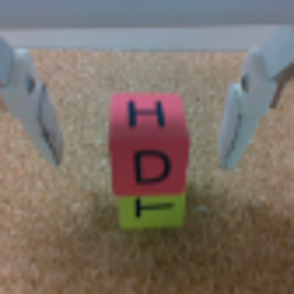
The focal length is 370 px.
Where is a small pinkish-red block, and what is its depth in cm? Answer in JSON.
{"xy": [148, 141], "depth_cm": 15.4}
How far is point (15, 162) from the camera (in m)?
0.248
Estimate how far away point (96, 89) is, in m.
0.321
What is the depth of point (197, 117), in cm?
29.1
